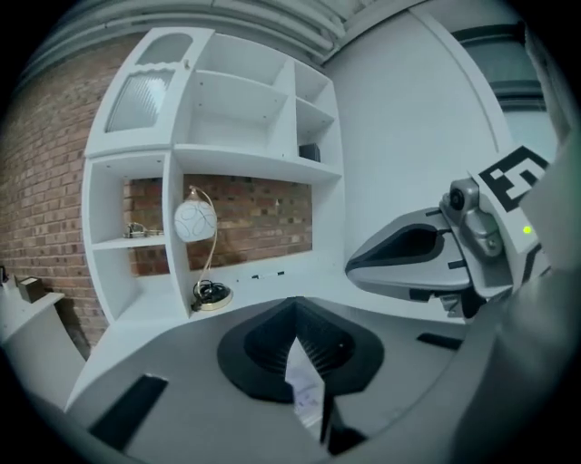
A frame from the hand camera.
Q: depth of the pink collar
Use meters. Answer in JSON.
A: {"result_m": null}
Q: Tell me the distance between the camera and the point at (279,181). Use meters. Answer in JSON.
A: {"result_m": 0.766}
Q: What's the distance from my viewpoint to the globe lamp? Use meters. Answer in JSON.
A: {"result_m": 0.322}
Q: What's the distance from my viewpoint to the point at (235,222)? Use meters. Answer in JSON.
A: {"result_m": 0.658}
